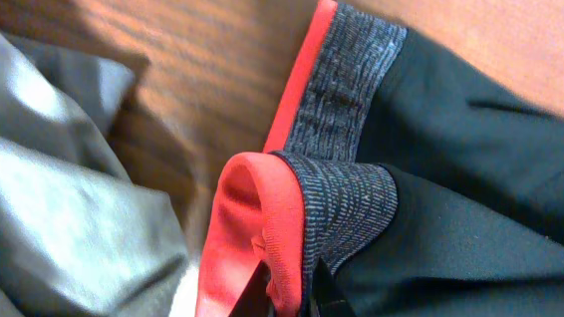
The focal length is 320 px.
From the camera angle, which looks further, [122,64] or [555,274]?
[555,274]

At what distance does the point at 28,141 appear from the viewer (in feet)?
0.327

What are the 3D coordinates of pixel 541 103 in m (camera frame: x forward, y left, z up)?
(0.197, -0.164, 0.035)

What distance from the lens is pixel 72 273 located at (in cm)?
10.1

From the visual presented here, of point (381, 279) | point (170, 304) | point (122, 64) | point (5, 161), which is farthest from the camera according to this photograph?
point (381, 279)

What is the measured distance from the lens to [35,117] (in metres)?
0.102

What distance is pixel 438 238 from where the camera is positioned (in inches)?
6.94

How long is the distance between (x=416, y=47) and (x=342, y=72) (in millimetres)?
47

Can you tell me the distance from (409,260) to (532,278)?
0.087 metres

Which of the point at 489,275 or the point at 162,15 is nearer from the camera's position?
the point at 162,15

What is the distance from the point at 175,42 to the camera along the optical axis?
15.5cm

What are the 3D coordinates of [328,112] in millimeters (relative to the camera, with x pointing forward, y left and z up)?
(169, -24, 24)

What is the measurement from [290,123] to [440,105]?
0.091m

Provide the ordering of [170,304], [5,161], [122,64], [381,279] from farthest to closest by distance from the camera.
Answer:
1. [381,279]
2. [122,64]
3. [170,304]
4. [5,161]

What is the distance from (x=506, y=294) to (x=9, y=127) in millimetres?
250

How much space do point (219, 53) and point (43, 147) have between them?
0.281 feet

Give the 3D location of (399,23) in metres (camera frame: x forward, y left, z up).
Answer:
(0.178, -0.065, 0.075)

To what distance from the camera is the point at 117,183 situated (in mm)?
108

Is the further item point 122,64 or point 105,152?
point 122,64

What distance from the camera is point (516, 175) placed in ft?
0.642

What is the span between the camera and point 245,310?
0.207 feet

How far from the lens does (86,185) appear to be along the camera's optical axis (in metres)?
0.100

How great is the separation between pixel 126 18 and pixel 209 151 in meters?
0.072
